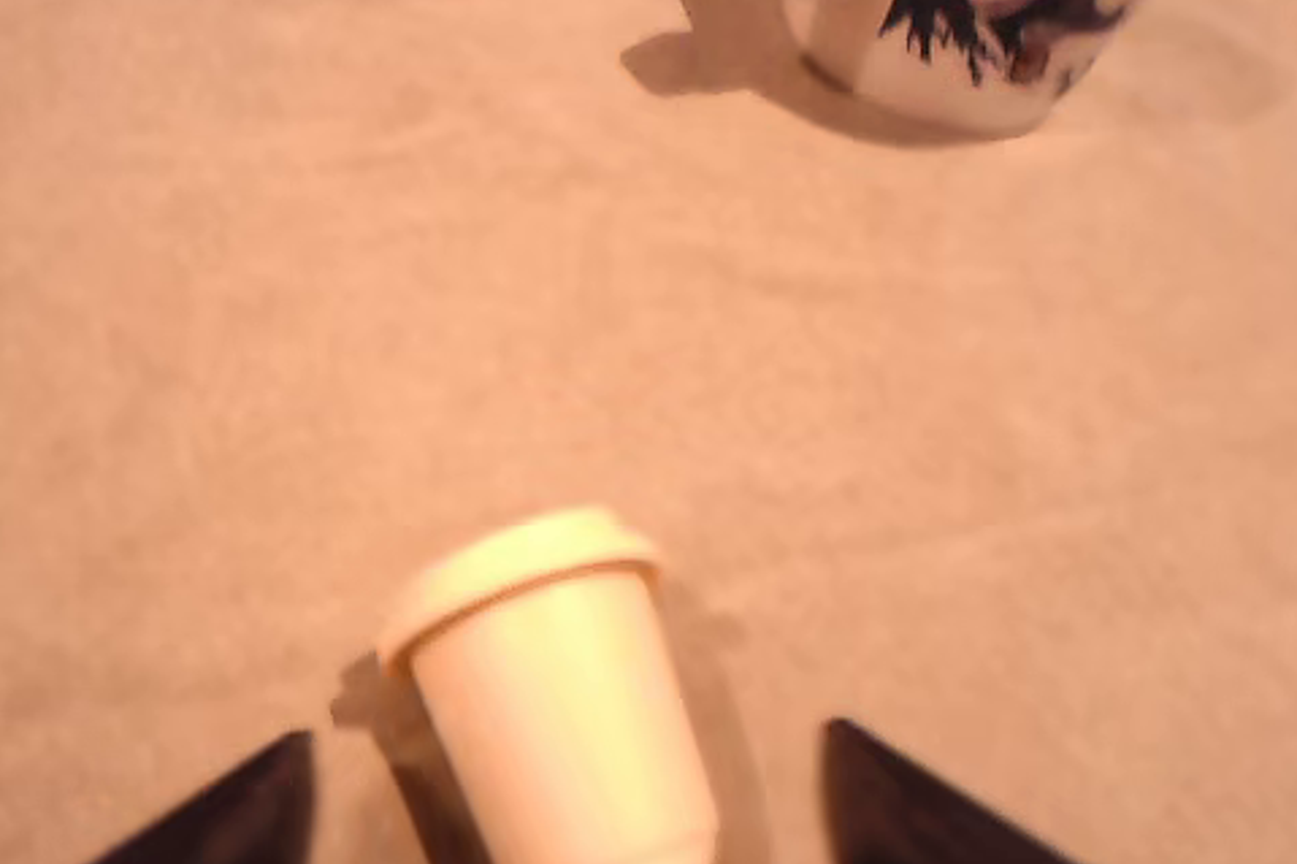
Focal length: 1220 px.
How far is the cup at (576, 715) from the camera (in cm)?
13.8
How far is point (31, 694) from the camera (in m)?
0.15
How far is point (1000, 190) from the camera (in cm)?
25.5
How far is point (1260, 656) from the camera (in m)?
0.19
